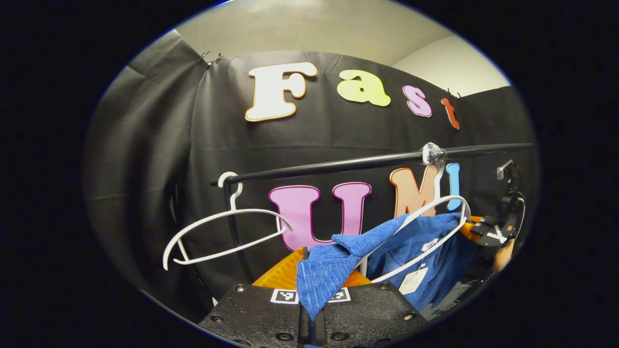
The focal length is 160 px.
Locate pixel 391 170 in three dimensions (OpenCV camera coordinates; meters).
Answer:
(0.300, -0.024, 0.496)

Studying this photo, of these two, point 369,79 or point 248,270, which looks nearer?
point 248,270

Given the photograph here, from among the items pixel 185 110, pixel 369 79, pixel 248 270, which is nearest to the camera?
pixel 248 270

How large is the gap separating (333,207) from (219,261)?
1.523 feet

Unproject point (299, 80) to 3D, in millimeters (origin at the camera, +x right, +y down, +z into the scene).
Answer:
(-31, -411, 476)

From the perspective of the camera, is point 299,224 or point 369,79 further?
point 369,79

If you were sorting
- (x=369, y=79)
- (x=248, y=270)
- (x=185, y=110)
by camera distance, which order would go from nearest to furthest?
(x=248, y=270)
(x=185, y=110)
(x=369, y=79)

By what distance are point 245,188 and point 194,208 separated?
0.669ft

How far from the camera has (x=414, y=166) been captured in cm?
50.6

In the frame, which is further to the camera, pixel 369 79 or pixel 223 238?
pixel 369 79

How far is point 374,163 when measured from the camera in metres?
0.190

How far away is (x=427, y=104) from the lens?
54.6cm

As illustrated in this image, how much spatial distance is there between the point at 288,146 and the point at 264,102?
20.4 centimetres

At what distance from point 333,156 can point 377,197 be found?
22.0cm

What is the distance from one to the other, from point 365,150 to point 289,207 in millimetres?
327

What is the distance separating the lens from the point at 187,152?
39.5 cm

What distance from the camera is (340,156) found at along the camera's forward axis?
0.480 m

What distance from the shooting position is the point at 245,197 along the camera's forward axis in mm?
447

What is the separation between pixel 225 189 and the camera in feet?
0.935

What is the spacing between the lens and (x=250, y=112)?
0.454 m

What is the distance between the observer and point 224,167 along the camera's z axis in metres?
0.443

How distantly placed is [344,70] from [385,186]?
57.4 centimetres

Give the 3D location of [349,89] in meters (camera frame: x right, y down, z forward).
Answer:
(0.165, -0.390, 0.501)
